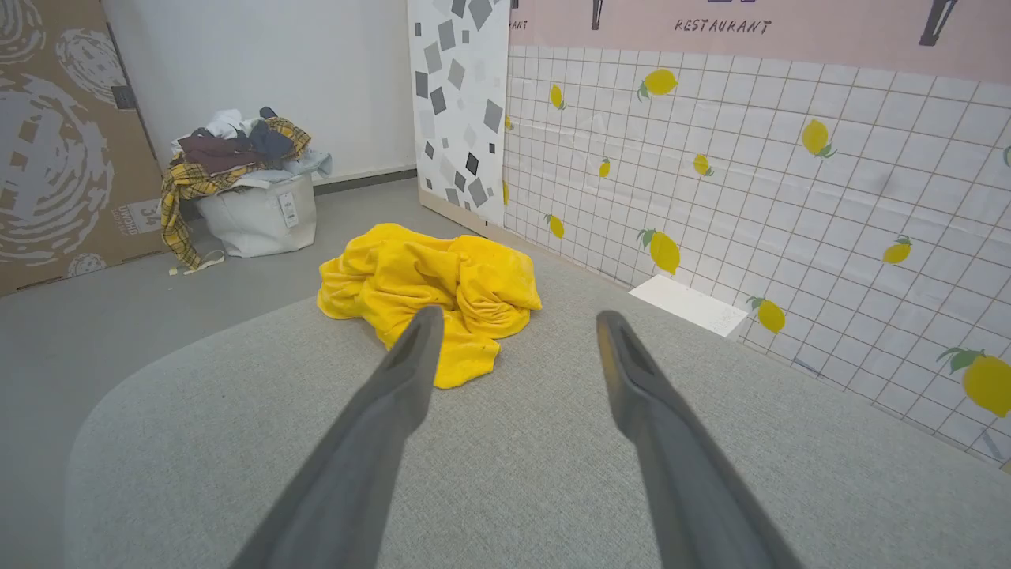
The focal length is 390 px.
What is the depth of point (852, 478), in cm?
25.3
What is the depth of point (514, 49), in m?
1.048
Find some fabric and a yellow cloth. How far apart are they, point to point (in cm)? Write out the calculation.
Fabric: pixel (187, 182), depth ~ 107.6 cm
Yellow cloth: pixel (401, 271), depth ~ 34.0 cm
Gap in the image plane ~ 86.1 cm
Depth gap = 107.6 - 34.0 = 73.6 cm
Total distance = sqrt(gap in the image plane**2 + depth gap**2) = sqrt(86.1**2 + 73.6**2) = 113.3 cm
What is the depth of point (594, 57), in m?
0.892
